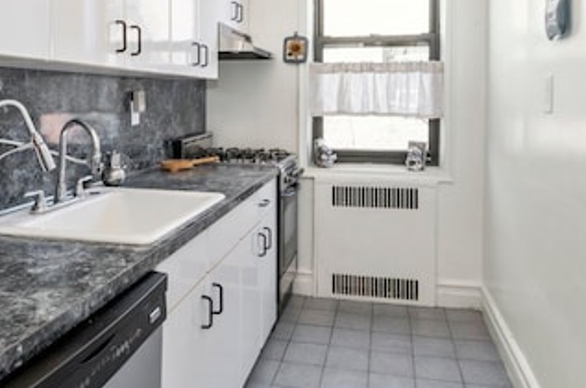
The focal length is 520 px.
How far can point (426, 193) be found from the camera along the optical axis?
10.8 ft

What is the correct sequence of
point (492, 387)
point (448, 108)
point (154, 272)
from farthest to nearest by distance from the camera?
point (448, 108), point (492, 387), point (154, 272)

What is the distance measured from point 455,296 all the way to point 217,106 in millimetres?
1910

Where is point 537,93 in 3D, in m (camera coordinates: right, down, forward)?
(0.95, -0.41, 2.12)

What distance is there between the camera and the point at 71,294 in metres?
0.97

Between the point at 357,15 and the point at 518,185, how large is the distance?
1568mm

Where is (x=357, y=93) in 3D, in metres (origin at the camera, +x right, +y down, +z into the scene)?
(0.40, -0.66, 3.33)

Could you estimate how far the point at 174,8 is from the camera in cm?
211

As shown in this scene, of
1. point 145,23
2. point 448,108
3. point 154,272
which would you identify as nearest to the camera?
point 154,272

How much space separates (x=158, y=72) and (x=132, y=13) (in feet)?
1.18

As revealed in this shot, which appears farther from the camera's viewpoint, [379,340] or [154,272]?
[379,340]

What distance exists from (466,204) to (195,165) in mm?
1673

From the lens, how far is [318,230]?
3.40m

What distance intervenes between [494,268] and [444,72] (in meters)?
1.16

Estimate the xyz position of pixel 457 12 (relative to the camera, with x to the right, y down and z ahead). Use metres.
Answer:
(0.98, -1.10, 3.11)

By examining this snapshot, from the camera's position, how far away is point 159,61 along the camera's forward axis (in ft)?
6.57

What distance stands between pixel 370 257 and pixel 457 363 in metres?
0.83

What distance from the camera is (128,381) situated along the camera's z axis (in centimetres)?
110

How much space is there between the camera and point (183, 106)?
122 inches

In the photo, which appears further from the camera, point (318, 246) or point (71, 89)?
point (318, 246)

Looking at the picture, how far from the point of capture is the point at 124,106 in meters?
2.36

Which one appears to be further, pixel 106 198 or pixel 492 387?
pixel 492 387

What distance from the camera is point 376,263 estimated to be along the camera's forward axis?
3394mm
